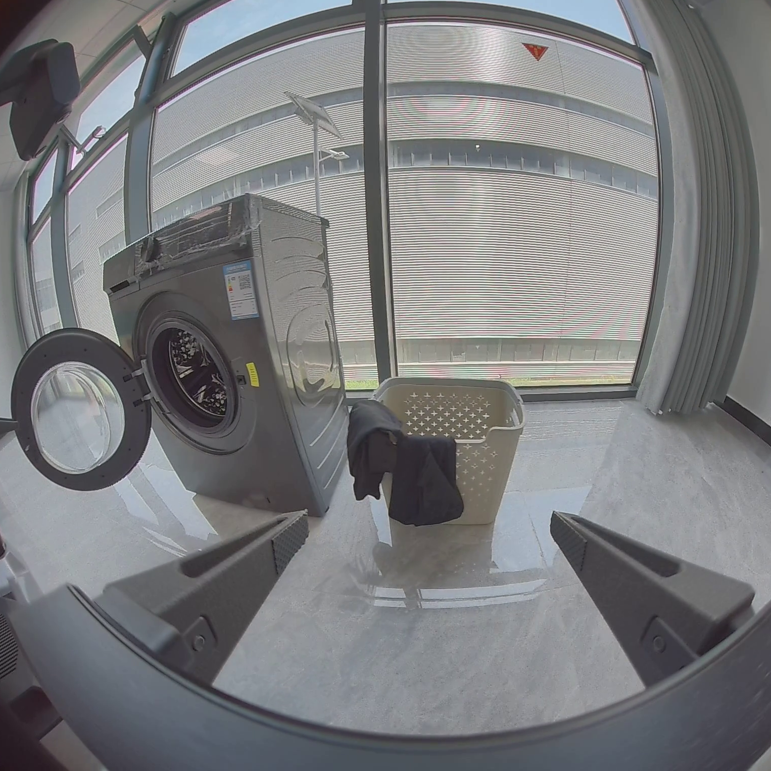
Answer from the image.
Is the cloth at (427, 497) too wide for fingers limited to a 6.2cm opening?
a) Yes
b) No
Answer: a)
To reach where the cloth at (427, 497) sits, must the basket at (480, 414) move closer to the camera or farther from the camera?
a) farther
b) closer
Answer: b)
